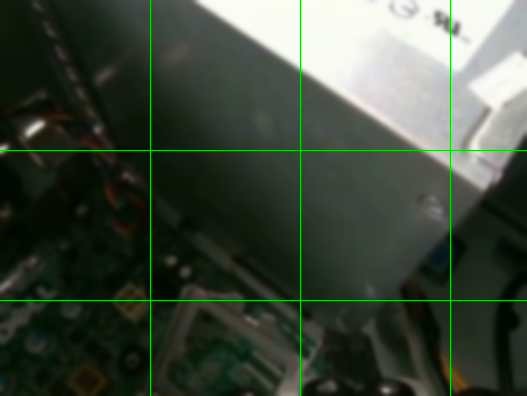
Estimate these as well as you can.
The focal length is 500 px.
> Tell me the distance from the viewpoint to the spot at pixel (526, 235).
23.4 cm
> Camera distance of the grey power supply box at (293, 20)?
9.3 cm
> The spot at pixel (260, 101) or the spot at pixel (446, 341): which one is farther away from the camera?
The spot at pixel (446, 341)
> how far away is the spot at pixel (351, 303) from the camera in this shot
17.0 cm
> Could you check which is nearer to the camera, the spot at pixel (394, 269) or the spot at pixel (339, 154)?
The spot at pixel (339, 154)
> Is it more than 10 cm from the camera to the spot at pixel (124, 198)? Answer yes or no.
Yes
